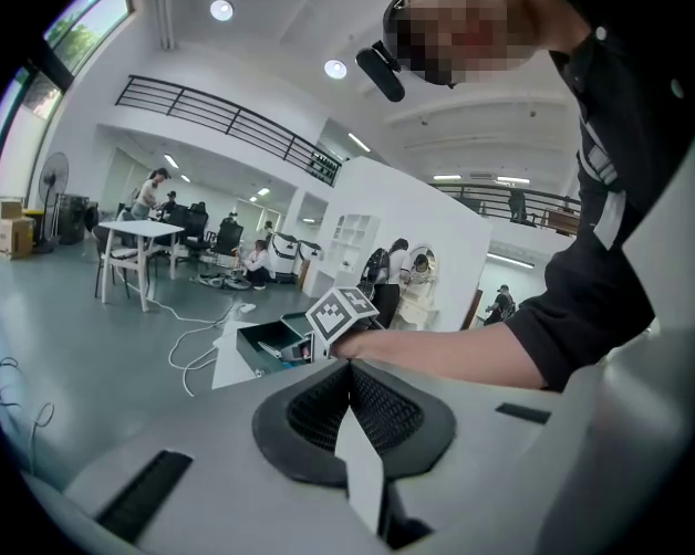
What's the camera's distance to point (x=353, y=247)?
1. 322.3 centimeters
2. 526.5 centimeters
1

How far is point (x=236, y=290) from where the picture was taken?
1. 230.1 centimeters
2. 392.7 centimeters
1

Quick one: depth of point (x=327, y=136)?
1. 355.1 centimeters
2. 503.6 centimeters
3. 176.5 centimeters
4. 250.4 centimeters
2

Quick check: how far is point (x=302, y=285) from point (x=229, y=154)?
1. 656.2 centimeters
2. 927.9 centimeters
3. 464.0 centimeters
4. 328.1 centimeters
4

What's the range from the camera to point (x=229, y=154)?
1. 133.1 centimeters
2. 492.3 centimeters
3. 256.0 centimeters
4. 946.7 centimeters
3

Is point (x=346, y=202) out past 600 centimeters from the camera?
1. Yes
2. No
2

